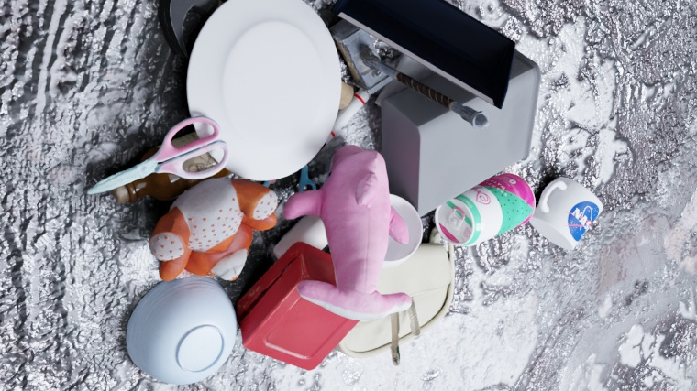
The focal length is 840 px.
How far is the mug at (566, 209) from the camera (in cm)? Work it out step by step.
Edge pixels: (583, 186), (547, 239)
Actual span across the view ~ 11.0 cm
Span in pixels = sqrt((583 - 547)**2 + (239 - 186)**2) = 64 px
Distance = focal length * actual span / span in pixels = 840 * 11.0 / 64 = 144.4 cm
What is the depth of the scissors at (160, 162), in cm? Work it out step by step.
Edge pixels: (93, 186), (225, 167)
Actual span across the view ~ 15.7 cm
Span in pixels = sqrt((225 - 93)**2 + (186 - 167)**2) = 133 px
Distance = focal length * actual span / span in pixels = 840 * 15.7 / 133 = 99.2 cm
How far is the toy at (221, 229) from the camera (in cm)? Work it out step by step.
Edge pixels: (155, 225), (275, 225)
Actual span across the view ~ 15.0 cm
Span in pixels = 275 - 155 = 120 px
Distance = focal length * actual span / span in pixels = 840 * 15.0 / 120 = 105.0 cm
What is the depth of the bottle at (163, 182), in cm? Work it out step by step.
Edge pixels: (113, 197), (209, 153)
Actual span across the view ~ 13.0 cm
Span in pixels = sqrt((209 - 113)**2 + (197 - 153)**2) = 106 px
Distance = focal length * actual span / span in pixels = 840 * 13.0 / 106 = 103.0 cm
